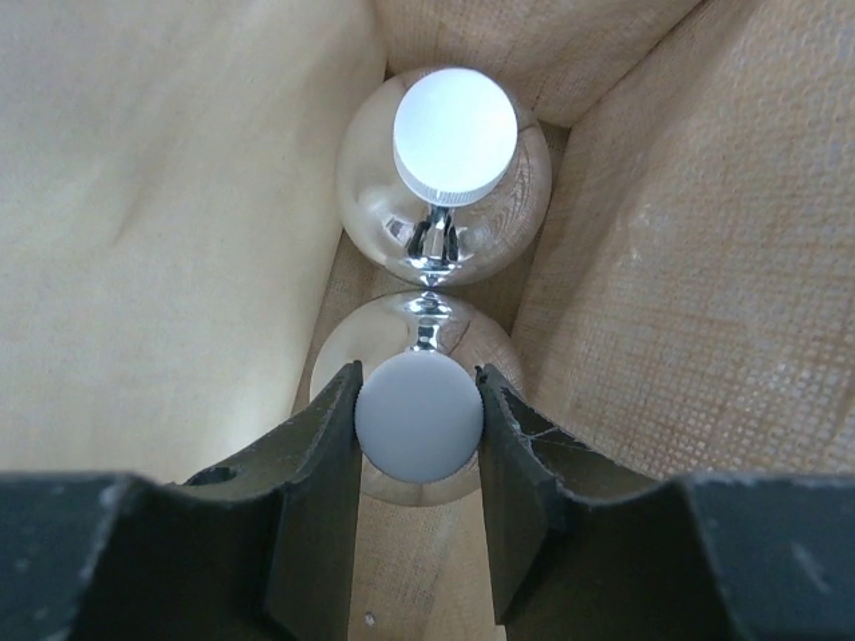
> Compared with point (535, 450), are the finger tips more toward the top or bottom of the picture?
top
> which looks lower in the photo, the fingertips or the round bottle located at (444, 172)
the fingertips
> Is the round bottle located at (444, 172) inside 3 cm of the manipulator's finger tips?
no
